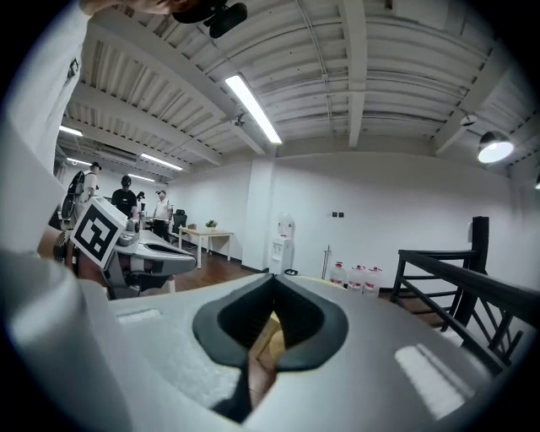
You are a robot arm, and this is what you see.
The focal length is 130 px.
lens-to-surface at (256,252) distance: 252cm
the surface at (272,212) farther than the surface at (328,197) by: 43cm
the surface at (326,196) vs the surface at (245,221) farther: The surface at (245,221)
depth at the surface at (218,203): 339cm
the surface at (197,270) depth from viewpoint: 217cm
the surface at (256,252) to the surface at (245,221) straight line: 69cm
